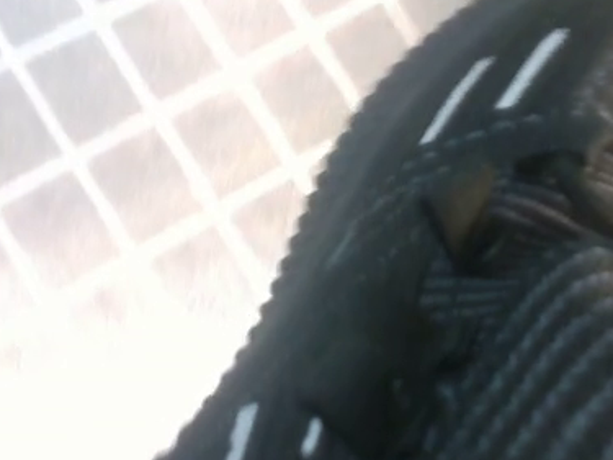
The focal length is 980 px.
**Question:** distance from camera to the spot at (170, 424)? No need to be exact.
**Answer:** 384 millimeters

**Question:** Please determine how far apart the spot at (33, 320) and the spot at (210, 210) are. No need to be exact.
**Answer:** 84 millimeters

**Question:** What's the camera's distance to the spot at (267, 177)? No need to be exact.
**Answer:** 421 millimeters

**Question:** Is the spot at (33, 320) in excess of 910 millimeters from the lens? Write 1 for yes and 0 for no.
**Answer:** 0

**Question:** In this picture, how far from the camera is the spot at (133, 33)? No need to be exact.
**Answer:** 431 millimeters

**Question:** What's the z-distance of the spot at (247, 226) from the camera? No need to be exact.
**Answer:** 414 millimeters

